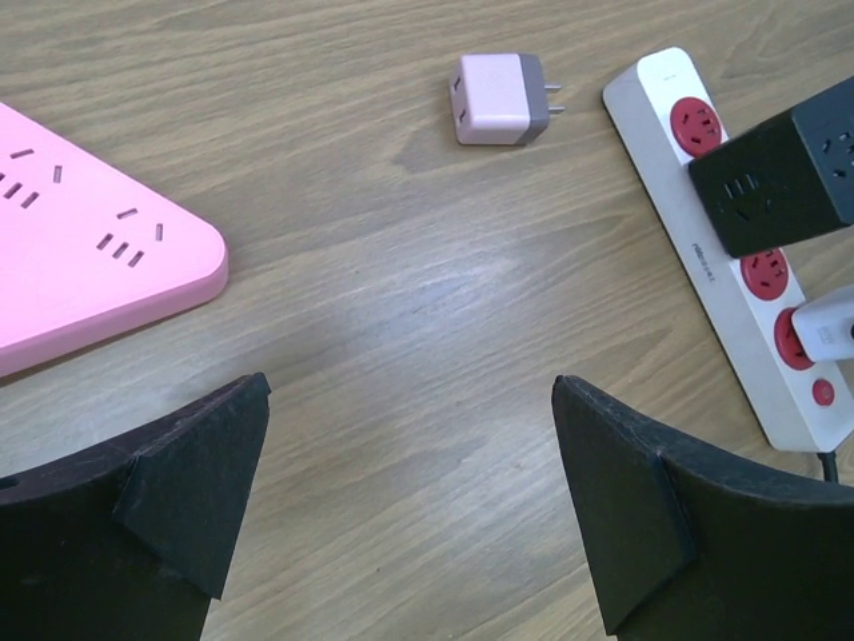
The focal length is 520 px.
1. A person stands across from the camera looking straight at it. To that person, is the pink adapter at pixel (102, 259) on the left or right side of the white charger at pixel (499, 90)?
Right
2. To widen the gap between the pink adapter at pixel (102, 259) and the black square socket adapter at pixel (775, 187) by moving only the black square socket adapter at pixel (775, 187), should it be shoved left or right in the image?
Right
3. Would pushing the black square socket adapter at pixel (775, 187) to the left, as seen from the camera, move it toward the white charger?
Yes
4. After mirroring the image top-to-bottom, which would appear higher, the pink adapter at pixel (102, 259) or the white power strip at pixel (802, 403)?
The white power strip
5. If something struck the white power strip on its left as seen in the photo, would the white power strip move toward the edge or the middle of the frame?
The edge
